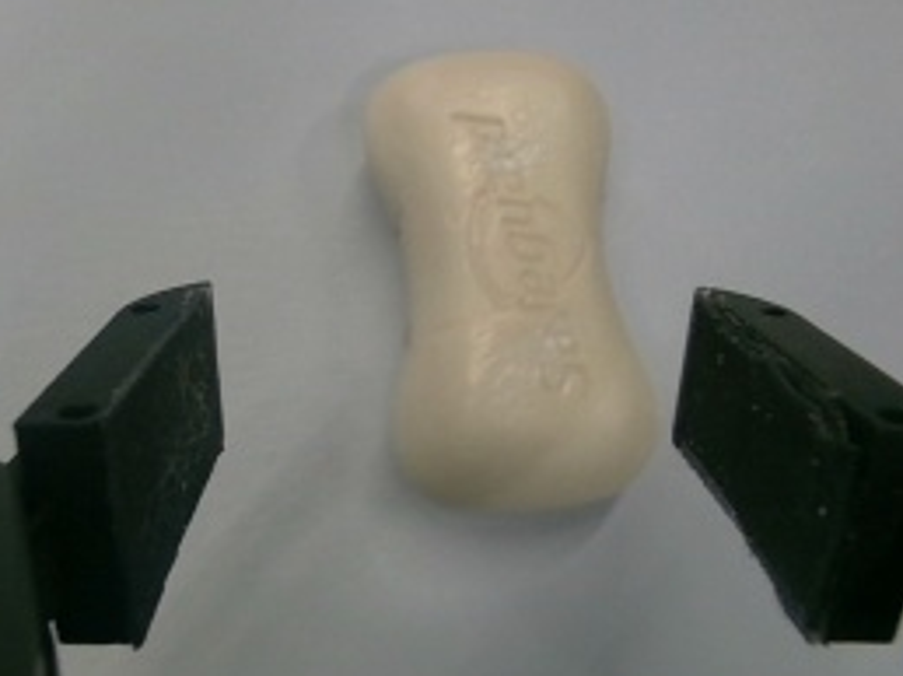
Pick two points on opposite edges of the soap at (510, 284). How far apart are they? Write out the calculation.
Real size ≈ 9.1 cm
Edge pixels: (489, 53), (532, 510)
Size in pixels = √((532 - 489)² + (510 - 53)²) = 459 px
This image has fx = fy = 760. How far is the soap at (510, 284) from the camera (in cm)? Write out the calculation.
Depth = focal length × real size / size in pixels = 760 × 9.1 / 459 = 15.1 cm
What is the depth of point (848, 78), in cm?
19.0
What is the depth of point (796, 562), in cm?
8.1
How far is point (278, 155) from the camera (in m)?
0.175
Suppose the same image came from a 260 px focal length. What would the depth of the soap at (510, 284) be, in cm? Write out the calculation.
Depth = focal length × real size / size in pixels = 260 × 9.1 / 459 = 5.2 cm
